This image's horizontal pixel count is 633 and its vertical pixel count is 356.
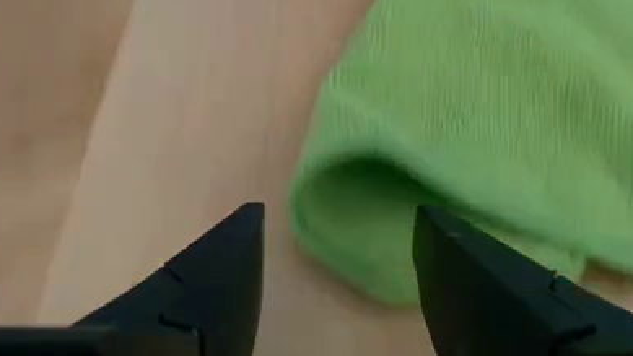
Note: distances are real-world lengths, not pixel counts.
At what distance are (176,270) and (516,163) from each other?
98mm

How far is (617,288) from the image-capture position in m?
0.137

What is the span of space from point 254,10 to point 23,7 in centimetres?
7.0

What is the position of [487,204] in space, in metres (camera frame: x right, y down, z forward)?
(0.041, 0.006, 0.130)

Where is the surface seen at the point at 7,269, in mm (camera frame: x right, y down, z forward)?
(-70, 21, 118)

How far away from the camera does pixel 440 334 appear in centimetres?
9.4

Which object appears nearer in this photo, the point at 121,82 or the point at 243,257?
the point at 243,257

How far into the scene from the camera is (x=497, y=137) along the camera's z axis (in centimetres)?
14.2

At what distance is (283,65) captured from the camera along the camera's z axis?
6.10 inches

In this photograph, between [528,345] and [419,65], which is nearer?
[528,345]

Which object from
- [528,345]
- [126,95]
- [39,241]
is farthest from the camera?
[126,95]

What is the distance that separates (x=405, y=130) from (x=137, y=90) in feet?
0.245

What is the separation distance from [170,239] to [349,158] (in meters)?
0.047

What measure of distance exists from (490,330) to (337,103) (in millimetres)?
75

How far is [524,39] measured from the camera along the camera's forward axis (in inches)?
6.24

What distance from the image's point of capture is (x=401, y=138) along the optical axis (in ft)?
0.435

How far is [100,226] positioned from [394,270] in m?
0.071

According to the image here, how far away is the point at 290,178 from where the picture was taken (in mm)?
139

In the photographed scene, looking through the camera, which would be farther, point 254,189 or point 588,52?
point 588,52

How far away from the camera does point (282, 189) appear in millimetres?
137

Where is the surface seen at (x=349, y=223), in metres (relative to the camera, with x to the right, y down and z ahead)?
(0.008, 0.011, 0.128)

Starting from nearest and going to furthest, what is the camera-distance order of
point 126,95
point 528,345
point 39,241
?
1. point 528,345
2. point 39,241
3. point 126,95

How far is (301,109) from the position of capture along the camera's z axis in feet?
0.488
